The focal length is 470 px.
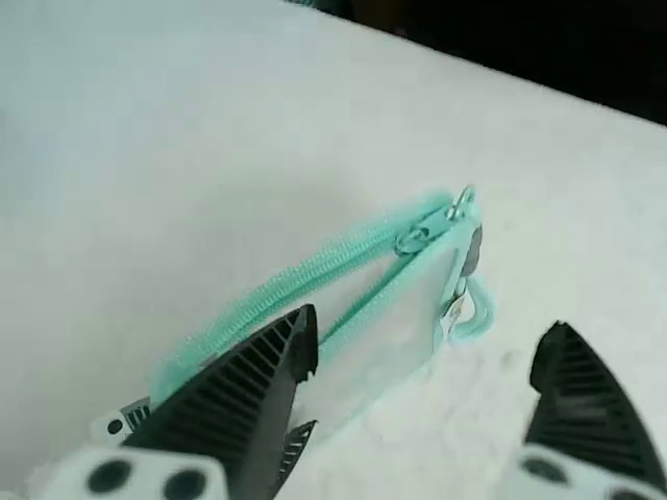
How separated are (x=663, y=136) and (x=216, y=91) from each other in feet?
1.235

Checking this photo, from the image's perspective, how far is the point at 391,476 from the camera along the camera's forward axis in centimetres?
31.6

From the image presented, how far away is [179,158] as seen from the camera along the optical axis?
414 mm

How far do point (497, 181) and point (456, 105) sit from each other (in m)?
0.077

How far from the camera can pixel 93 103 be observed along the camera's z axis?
0.445 metres

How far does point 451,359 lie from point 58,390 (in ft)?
0.956

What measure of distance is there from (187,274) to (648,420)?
345 millimetres

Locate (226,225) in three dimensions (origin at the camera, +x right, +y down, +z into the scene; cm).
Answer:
(-8.3, -1.5, 38.8)

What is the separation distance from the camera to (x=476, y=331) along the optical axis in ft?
1.125

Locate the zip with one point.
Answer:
[312, 274]

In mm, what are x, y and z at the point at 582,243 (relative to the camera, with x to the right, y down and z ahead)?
(191, 0, 357)

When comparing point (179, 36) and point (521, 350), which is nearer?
point (521, 350)

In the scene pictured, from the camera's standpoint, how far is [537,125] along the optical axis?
1.274ft

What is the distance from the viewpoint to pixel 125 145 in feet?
1.393

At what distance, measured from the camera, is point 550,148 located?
381mm

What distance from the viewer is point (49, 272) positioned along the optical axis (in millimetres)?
389
